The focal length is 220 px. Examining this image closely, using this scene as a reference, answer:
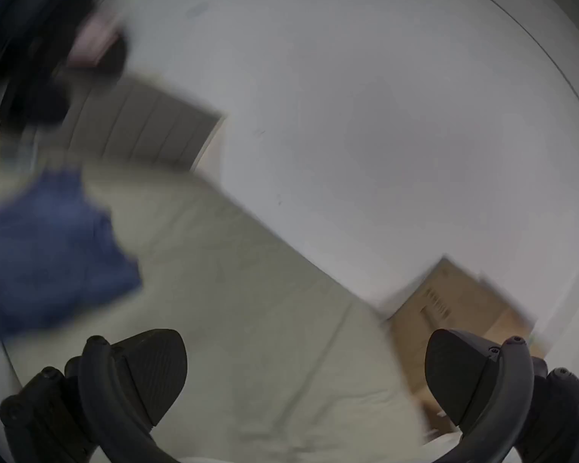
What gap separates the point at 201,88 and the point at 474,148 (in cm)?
171.3

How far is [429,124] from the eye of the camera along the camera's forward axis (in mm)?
870

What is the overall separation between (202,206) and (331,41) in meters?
1.168

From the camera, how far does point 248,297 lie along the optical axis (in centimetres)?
60.1

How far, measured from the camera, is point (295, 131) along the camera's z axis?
1074 millimetres

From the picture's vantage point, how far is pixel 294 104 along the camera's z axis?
1048 millimetres

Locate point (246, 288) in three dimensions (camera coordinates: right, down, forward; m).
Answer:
(-0.133, 0.173, 0.630)

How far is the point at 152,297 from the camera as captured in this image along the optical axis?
0.394 metres

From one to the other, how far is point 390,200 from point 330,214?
319mm

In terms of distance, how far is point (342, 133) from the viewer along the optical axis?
3.318ft

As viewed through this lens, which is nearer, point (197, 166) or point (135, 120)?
point (135, 120)

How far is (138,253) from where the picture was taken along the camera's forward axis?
0.456 metres

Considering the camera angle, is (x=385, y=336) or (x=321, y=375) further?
(x=385, y=336)

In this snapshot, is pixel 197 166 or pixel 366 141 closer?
pixel 366 141

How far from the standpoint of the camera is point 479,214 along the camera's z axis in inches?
34.02

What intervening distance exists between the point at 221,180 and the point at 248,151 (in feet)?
0.773

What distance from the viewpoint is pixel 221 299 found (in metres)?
0.530

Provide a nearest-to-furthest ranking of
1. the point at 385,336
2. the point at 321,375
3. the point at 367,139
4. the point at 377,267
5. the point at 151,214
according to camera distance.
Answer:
the point at 321,375 → the point at 151,214 → the point at 385,336 → the point at 367,139 → the point at 377,267

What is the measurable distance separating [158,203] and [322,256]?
832mm

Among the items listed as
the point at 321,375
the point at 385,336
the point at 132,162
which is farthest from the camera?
the point at 385,336

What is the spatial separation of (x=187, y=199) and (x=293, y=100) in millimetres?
764

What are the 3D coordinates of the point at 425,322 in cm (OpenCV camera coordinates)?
(60.3, 41.4, 78.1)

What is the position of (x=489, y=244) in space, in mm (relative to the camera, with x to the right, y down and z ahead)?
(1131, 75, 866)
